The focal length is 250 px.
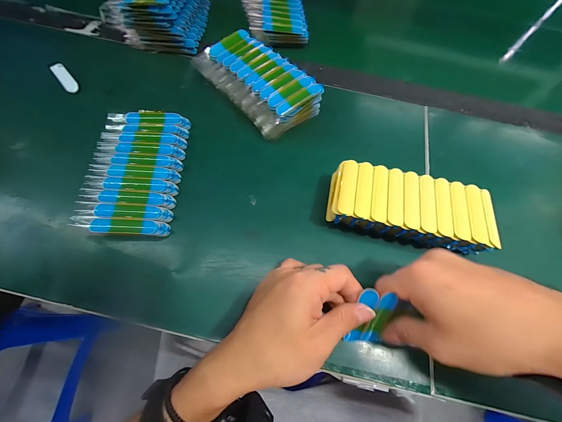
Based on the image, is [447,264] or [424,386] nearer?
[447,264]

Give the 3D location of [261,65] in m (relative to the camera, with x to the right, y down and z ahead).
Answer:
(-0.025, -0.186, 0.321)

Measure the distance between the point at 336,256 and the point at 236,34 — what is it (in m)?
0.323

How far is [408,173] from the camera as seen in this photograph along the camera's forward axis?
0.255 meters

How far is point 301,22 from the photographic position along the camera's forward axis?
0.394 meters

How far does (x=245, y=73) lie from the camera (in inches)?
12.38

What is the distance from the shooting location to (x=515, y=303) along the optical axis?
0.474ft

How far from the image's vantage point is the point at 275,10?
15.54 inches

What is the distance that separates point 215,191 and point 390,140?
9.36 inches

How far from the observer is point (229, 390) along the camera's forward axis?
168 mm

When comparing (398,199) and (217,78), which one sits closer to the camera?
(398,199)

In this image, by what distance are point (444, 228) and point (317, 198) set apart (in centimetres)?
12.4

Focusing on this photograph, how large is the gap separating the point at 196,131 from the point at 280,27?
0.695ft

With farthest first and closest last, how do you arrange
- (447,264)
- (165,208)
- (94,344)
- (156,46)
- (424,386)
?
(94,344) → (156,46) → (165,208) → (424,386) → (447,264)

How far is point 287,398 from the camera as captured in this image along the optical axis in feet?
1.291

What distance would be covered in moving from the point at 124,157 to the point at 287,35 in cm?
29.5

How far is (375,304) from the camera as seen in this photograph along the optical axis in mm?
196

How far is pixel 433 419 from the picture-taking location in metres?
0.862

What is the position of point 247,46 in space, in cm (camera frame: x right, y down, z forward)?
(-4.5, -22.1, 33.8)

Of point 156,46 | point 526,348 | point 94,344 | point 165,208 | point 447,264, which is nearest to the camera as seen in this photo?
point 526,348

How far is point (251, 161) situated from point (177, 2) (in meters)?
0.255

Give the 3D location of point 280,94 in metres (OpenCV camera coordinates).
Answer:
(0.000, -0.138, 0.299)

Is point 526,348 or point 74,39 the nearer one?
point 526,348
